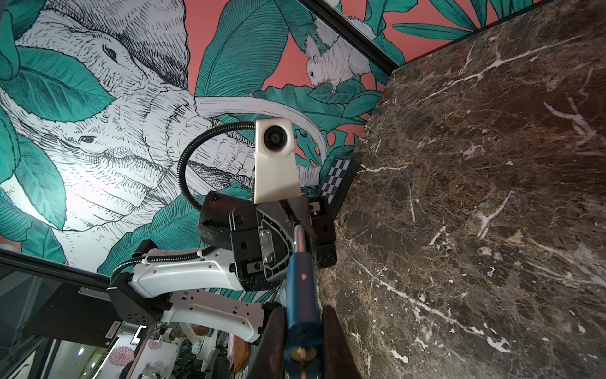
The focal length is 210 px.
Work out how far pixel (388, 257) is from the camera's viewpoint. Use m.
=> Pixel (388, 257) sits about 0.422 metres away.
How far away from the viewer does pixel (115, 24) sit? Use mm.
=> Depth: 543 millimetres.
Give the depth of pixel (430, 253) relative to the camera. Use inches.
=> Its depth is about 13.8 inches.
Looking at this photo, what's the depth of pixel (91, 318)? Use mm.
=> Somewhere near 729 millimetres.
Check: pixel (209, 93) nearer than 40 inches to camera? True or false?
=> true
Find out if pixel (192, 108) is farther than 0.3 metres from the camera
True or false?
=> true
